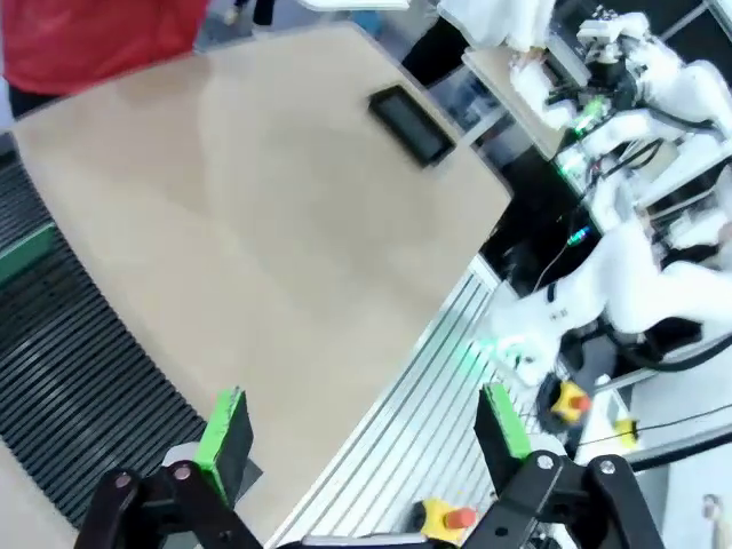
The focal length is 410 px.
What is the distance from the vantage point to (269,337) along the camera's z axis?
18.67 inches

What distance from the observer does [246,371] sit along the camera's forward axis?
1.446 ft

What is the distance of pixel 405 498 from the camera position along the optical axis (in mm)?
638

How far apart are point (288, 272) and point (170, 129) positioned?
265mm

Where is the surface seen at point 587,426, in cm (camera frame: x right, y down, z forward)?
(59.1, 38.7, 94.9)

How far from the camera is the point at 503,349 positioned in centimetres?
89.8

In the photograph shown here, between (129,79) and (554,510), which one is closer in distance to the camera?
(554,510)

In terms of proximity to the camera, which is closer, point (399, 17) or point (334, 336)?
point (334, 336)

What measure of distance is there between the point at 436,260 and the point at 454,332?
0.236 m

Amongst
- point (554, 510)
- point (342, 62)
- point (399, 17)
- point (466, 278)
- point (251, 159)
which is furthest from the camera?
point (399, 17)

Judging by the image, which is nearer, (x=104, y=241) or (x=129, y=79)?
(x=104, y=241)

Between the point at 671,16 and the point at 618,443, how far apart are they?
166.92 inches

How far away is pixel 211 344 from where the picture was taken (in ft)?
1.411

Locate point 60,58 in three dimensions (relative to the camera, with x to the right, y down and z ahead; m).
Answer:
(-0.455, -0.331, 0.430)

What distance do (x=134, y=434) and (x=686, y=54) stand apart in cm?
491.5

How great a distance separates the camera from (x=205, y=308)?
0.444 meters

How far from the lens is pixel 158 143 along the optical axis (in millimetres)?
489

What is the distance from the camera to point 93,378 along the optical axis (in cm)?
32.4

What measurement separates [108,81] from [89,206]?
0.224 m

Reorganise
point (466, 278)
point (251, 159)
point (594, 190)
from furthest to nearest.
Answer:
point (594, 190) → point (466, 278) → point (251, 159)

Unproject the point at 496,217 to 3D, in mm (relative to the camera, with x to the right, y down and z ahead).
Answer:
(290, -139, 876)

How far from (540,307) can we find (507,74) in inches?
57.00

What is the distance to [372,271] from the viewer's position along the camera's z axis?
60.8cm
